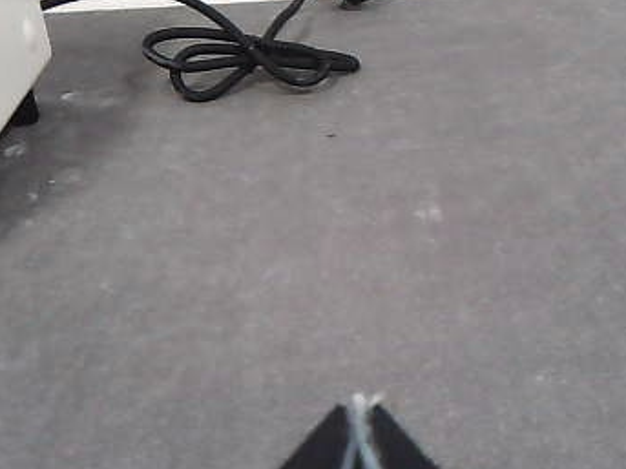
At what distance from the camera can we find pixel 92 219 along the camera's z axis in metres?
0.42

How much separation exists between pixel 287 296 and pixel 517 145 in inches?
7.40

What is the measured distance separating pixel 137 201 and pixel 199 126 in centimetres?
9.5

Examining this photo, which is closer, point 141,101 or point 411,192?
point 411,192

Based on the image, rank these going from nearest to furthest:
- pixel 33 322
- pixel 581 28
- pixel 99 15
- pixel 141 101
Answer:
pixel 33 322 < pixel 141 101 < pixel 581 28 < pixel 99 15

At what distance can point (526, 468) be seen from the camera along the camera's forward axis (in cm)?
26.8

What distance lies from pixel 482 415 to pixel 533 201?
0.16 metres

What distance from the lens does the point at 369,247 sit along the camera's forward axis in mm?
388

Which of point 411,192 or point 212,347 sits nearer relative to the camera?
point 212,347

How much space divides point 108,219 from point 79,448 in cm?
15.8

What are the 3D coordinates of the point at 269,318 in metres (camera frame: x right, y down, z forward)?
(-0.018, 0.035, 0.346)

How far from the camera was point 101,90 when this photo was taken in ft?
1.88

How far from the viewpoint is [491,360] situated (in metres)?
0.32

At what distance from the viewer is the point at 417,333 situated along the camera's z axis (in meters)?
0.33

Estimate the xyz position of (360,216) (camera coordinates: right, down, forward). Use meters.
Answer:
(0.024, -0.009, 0.413)

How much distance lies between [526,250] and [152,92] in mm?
300

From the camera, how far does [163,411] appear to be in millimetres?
301

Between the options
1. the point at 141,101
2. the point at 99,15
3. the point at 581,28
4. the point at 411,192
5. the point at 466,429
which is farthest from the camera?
the point at 99,15

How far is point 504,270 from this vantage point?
1.197ft

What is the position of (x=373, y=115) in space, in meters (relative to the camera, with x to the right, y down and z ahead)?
(0.038, -0.074, 0.517)

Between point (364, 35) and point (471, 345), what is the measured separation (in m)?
0.38

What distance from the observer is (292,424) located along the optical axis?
29.2 centimetres
